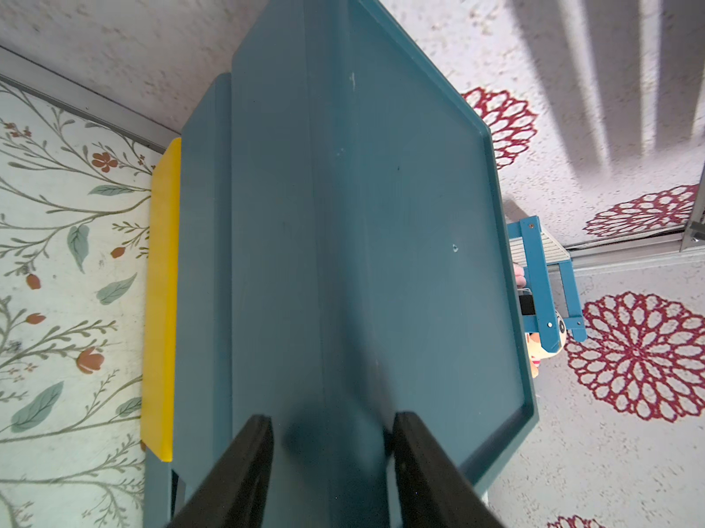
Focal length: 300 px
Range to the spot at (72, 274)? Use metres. 0.204 m
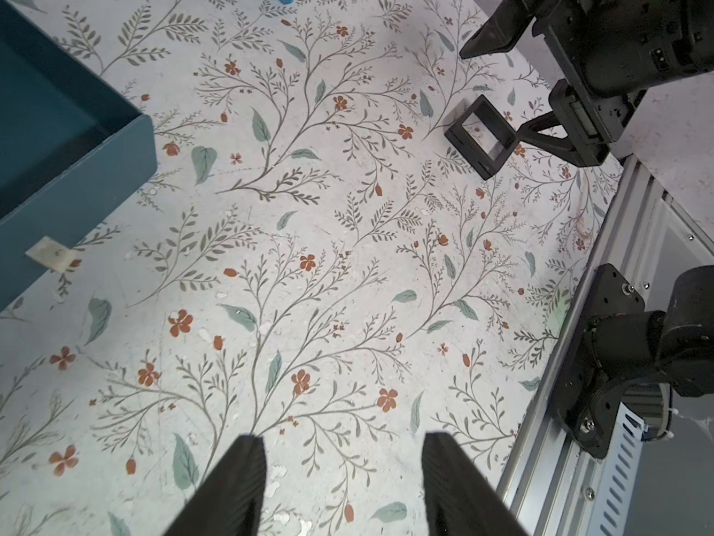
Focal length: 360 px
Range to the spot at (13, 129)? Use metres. 0.237 m
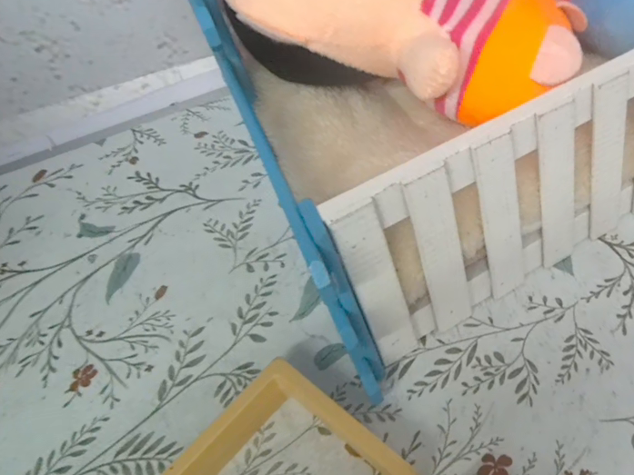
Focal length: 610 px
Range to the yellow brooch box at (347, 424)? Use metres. 0.280 m
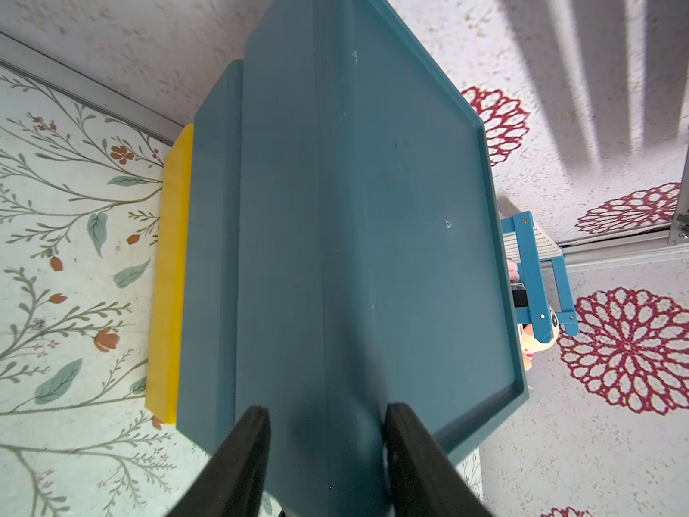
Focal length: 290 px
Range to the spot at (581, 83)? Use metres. 0.285 m
